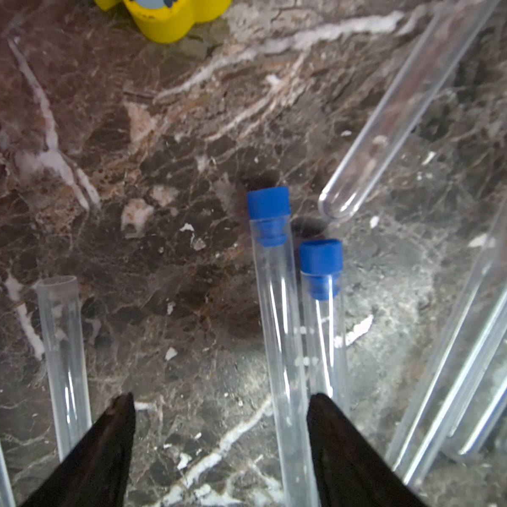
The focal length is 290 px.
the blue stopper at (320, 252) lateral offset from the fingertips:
Right: 37 millimetres.
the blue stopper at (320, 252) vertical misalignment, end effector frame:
Up: 40 millimetres.
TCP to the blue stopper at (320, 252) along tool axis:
29 millimetres.
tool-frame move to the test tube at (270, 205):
Right: 19 millimetres / up: 54 millimetres / forward: 35 millimetres.
